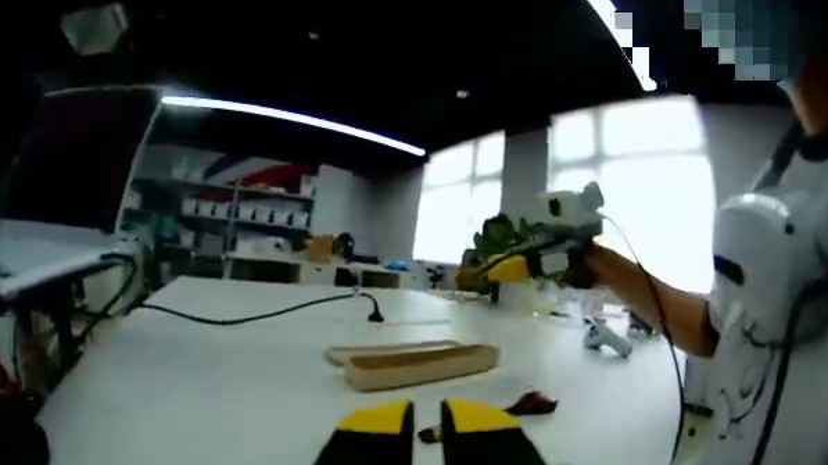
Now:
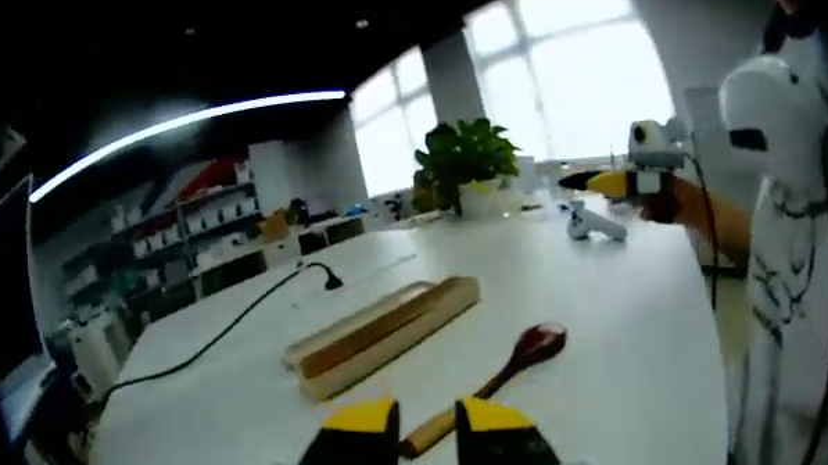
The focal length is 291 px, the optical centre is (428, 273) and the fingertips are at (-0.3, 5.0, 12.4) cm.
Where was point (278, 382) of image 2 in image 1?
[318, 369]
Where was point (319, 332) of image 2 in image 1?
[360, 347]
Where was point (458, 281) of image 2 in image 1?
[482, 348]
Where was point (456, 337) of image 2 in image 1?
[472, 385]
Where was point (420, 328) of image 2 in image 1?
[445, 370]
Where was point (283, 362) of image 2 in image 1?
[326, 356]
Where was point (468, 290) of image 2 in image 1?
[488, 356]
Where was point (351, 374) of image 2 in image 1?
[385, 381]
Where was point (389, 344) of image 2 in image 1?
[421, 371]
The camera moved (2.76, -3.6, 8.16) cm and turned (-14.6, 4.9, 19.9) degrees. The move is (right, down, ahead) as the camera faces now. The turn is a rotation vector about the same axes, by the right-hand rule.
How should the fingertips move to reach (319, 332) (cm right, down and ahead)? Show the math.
Match in image 1: (360, 347)
Lens distortion: small
Without the rotation = (360, 347) rotated by (14.6, -4.9, -19.9) degrees = (353, 296)
Shift in y = 296 - 332 = -36 px
Pixels from centre = 296 - 273 = 23 px
Depth = (focal length * move down - pixels from centre * move ahead) / shift = (291 * (-3.6) - 23 * 8.16) / (-36) = (-1047.6 - 187.68) / (-36) = -1235.28 / (-36) = 34.3 cm
Right of the camera: about -13.7 cm
Down from the camera: about 7.5 cm
Offset = (right, down, depth) - fingertips = (-13.7, 7.5, 34.3) - (-0.3, 5.0, 12.4) = (-13.4, 2.5, 21.9) cm
Would closing now pinch that exact spot? no
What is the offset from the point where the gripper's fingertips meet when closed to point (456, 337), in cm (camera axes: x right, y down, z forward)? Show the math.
Match in image 1: (472, 385)
Lens distortion: too large to triangulate
Depth: about 28.7 cm
Right of the camera: about 2.9 cm
Down from the camera: about 6.5 cm
Offset = (right, down, depth) - fingertips = (2.9, 6.5, 28.7) - (-0.3, 5.0, 12.4) = (3.2, 1.5, 16.3) cm
Would closing now pinch that exact spot? no
